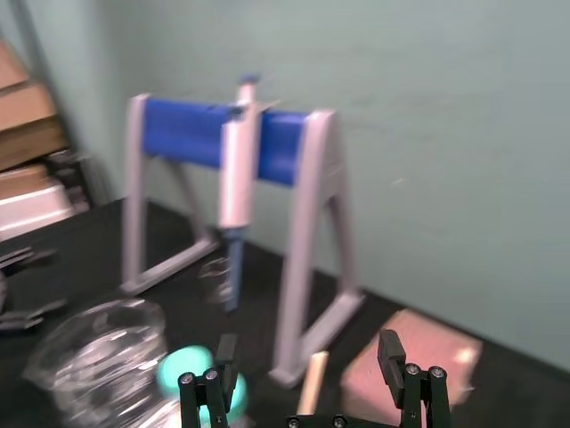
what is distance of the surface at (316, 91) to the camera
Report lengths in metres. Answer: 0.754 m
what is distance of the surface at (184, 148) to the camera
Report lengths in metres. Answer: 0.419 m
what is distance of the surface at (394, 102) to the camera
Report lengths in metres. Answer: 0.659 m
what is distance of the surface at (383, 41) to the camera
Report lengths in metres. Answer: 0.628 m
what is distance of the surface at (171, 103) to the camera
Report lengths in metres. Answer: 0.420 m
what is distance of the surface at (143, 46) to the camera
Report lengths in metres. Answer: 1.075 m
